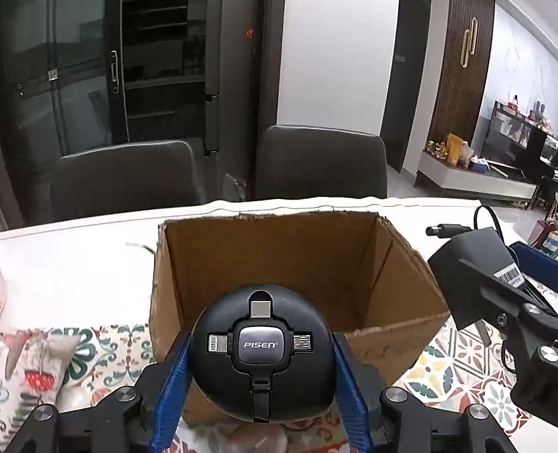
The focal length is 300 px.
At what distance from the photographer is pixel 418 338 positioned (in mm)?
204

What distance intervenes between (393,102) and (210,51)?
2.39m

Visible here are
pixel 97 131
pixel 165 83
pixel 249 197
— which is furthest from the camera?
pixel 165 83

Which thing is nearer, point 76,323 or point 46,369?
point 46,369

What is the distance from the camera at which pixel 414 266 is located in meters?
0.26

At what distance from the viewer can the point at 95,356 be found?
0.918 feet

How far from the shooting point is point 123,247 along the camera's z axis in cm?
45.7

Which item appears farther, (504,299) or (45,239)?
(45,239)

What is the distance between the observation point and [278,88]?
1253 millimetres

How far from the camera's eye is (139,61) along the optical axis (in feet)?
8.35

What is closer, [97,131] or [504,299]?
[504,299]

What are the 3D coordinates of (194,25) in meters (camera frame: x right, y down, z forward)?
(-0.833, -2.165, 2.493)

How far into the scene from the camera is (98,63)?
40.33 inches

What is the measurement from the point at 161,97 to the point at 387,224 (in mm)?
3098

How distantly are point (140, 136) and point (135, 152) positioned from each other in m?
2.71

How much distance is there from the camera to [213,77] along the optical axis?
1366 mm

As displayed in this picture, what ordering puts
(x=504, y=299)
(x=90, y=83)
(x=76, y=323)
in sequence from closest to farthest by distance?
(x=504, y=299), (x=76, y=323), (x=90, y=83)

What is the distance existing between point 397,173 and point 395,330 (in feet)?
10.12

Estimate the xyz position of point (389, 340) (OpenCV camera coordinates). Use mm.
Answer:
(82, 80, 191)

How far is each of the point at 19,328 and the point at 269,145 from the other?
2.249 ft

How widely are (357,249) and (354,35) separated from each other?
129.9 cm

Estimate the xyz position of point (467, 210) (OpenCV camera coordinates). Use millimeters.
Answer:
(535, -61, 715)

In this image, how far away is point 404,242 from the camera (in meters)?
0.27
